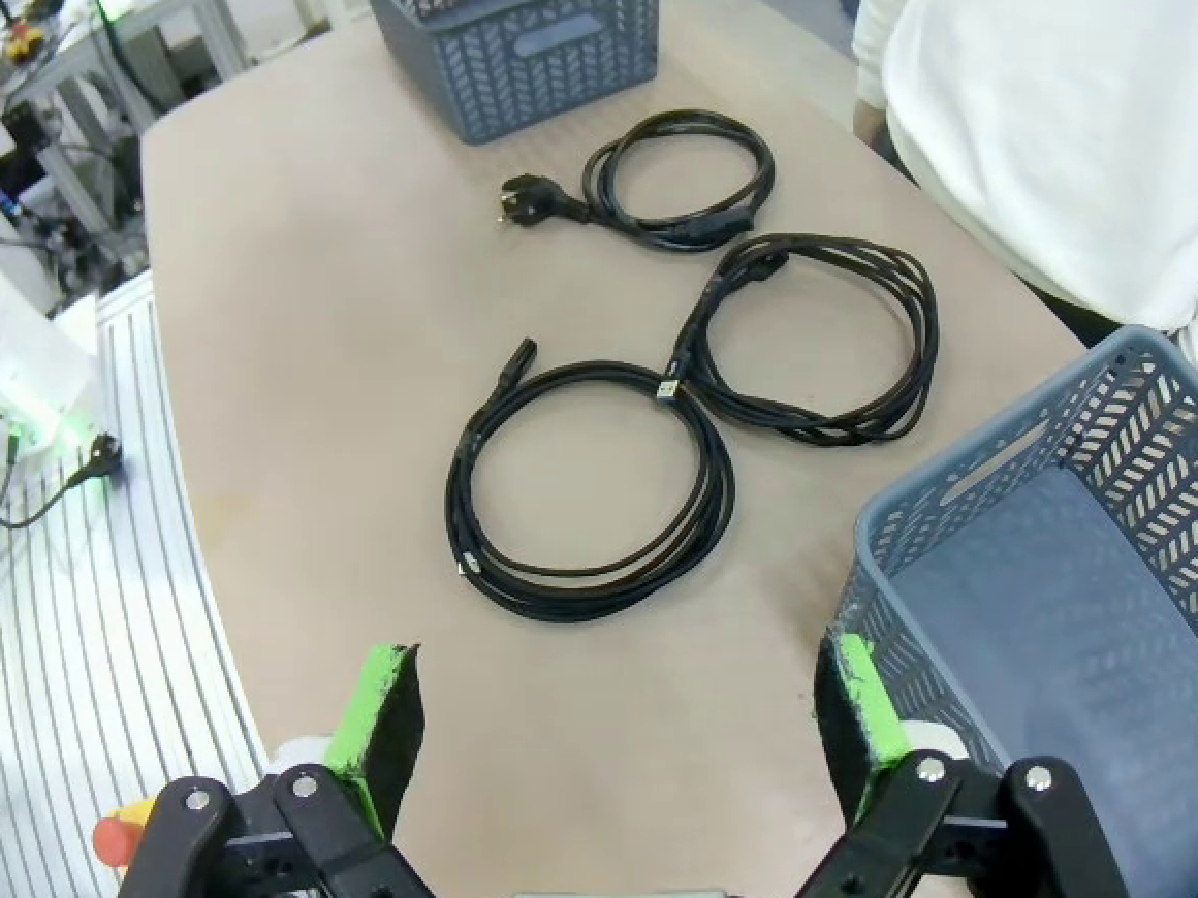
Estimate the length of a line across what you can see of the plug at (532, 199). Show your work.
Actual size: about 5.3 cm
Edge pixels: (500, 202), (570, 197)
Size in pixels = sqrt((570 - 500)^2 + (202 - 197)^2) = 70 px
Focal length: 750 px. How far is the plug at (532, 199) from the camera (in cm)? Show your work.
Depth = focal length * actual size / size in pixels = 750 * 5.3 / 70 = 56.8 cm
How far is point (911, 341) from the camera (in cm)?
47.8
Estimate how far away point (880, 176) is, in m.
0.563
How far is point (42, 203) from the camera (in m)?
1.641
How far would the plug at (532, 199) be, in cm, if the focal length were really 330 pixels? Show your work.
Depth = focal length * actual size / size in pixels = 330 * 5.3 / 70 = 25.0 cm
